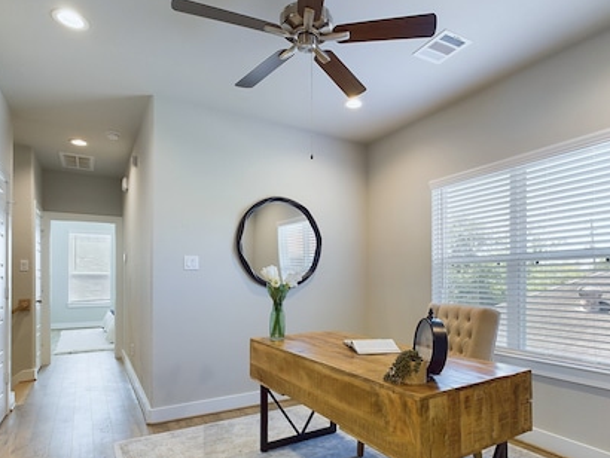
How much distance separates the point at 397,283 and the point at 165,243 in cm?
220

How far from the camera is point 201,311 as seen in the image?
334 cm

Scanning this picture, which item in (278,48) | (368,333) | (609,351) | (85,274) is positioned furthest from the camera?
(85,274)

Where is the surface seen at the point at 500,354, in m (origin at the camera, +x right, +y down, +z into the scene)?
(1.47, 0.95, 2.76)

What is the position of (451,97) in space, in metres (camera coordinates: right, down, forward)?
(1.22, -1.06, 3.28)

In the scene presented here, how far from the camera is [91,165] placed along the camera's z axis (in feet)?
17.5

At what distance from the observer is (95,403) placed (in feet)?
11.8

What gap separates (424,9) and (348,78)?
55cm

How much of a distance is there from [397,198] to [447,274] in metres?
0.98

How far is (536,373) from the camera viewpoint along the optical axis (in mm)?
2513

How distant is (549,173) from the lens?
2611mm

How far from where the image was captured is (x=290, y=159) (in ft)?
12.9

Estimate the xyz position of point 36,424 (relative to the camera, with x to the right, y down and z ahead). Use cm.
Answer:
(-213, 158, 308)

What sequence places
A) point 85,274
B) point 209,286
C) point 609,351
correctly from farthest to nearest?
point 85,274, point 209,286, point 609,351

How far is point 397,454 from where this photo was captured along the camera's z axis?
1.29 metres

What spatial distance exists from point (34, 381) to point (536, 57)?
5.67 metres

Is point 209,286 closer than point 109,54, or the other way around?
point 109,54

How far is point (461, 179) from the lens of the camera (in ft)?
10.6

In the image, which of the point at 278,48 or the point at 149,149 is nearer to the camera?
the point at 278,48

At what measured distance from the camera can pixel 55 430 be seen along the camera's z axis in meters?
2.94

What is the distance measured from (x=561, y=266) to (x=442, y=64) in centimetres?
160

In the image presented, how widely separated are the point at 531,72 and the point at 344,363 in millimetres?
2454

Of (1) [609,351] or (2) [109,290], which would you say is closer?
(1) [609,351]
